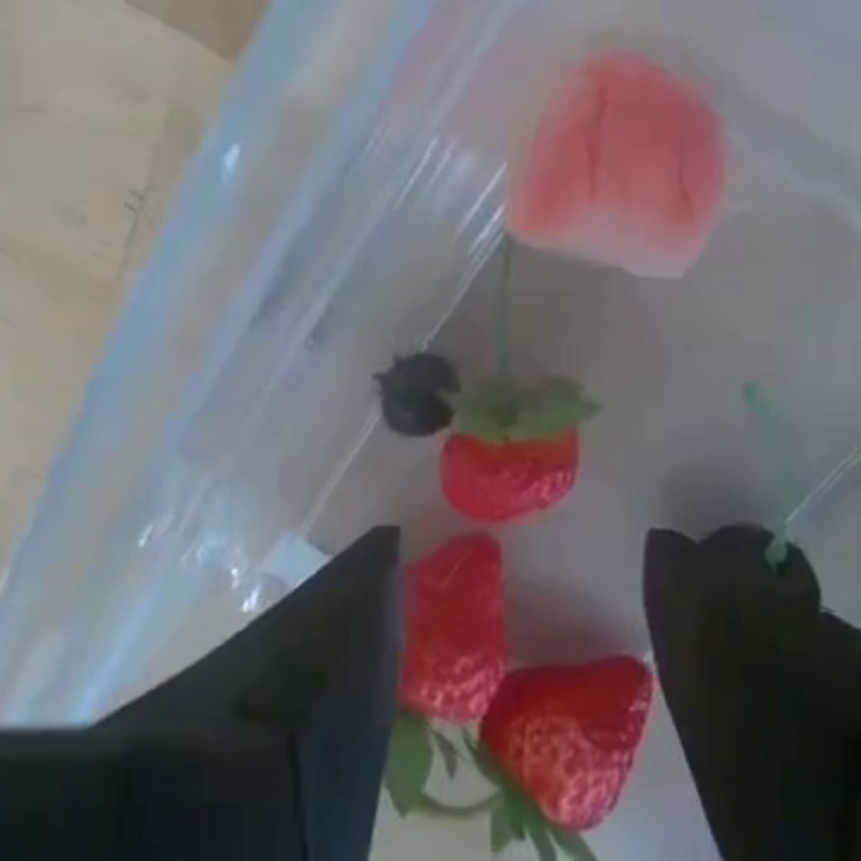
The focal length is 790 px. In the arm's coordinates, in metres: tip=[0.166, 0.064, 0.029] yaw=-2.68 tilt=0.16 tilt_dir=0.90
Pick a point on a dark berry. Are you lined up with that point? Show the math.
Dark berry: pixel (417, 379)
Going straight down, the gripper lands at: (555, 457)
Offset right in the picture ≈ -0.026 m
Offset up in the picture ≈ 0.010 m
Picture right, in the arm's axes = (cos(yaw), sin(yaw)) = (cos(-2.68), sin(-2.68)) = (-0.895, -0.445)
Picture up, in the arm's axes = (-sin(yaw), cos(yaw)) = (0.445, -0.895)
Move = offset right × picture right + offset up × picture up = -0.026 × (-0.895, -0.445) + 0.010 × (0.445, -0.895) = (0.028, 0.003) m
New position = tip + move = (0.166, 0.064) + (0.028, 0.003) = (0.194, 0.067) m
Distance to move = √(0.028² + 0.003²) = 0.028 m
Lined up (within 0.02 m)? 0.028 ≥ 0.02, so no
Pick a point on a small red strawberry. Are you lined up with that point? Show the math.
Small red strawberry: pixel (560, 728)
Going straight down, the gripper lands at: (555, 457)
Offset right in the picture ≈ 0.005 m
Offset up in the picture ≈ -0.051 m
Picture right, in the arm's axes = (cos(yaw), sin(yaw)) = (cos(-2.68), sin(-2.68)) = (-0.895, -0.445)
Picture up, in the arm's axes = (-sin(yaw), cos(yaw)) = (0.445, -0.895)
Move = offset right × picture right + offset up × picture up = 0.005 × (-0.895, -0.445) + (-0.051) × (0.445, -0.895) = (-0.027, 0.043) m
New position = tip + move = (0.166, 0.064) + (-0.027, 0.043) = (0.139, 0.107) m
Distance to move = √((-0.027)² + 0.043²) = 0.051 m
Lined up (within 0.02 m)? 0.051 ≥ 0.02, so no
